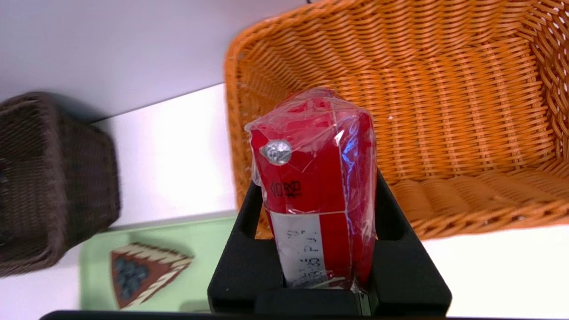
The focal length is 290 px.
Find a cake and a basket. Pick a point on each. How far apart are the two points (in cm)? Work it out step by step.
Cake: at (147, 266), depth: about 31.9 cm
Basket: at (60, 201), depth: about 30.0 cm
Gap in the image plane: about 11.1 cm
Depth gap = 31.9 - 30.0 = 1.9 cm
Distance = sqrt(gap in the image plane^2 + depth gap^2) = sqrt(11.1^2 + 1.9^2) = 11.3 cm
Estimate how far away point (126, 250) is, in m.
0.346
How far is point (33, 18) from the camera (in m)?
0.222
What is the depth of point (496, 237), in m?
0.255
